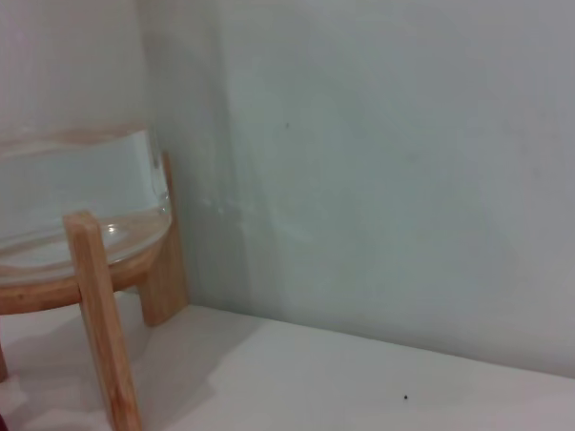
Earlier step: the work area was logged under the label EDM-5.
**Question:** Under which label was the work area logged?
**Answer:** The work area was logged under the label EDM-5.

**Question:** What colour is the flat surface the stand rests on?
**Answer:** White

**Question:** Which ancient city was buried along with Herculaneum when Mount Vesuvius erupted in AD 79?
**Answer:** Pompeii

**Question:** I'd like the distance from the camera to the spot at pixel (472, 317). Give it in cm. Reply in plain English.
**Answer:** I'd say 41.8 centimeters.

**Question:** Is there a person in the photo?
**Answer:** No, nobody is visible.

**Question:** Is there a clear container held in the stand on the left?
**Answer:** Yes, a clear container sits in the stand on the left.

